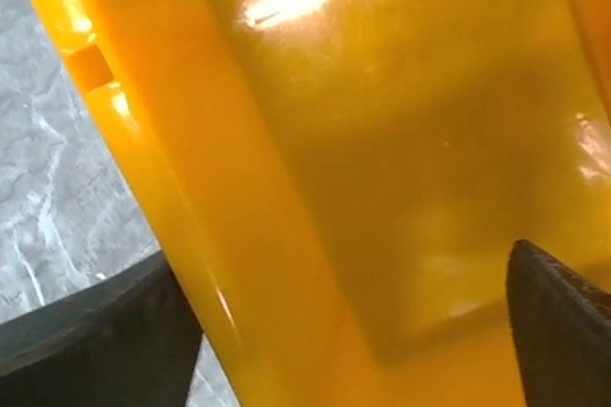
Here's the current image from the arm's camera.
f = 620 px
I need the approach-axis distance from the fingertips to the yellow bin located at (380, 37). The along-axis distance from the fingertips to the yellow bin located at (380, 37) works out to 6.7cm.
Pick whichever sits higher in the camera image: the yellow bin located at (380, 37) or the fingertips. In the camera image, the yellow bin located at (380, 37) appears higher than the fingertips.
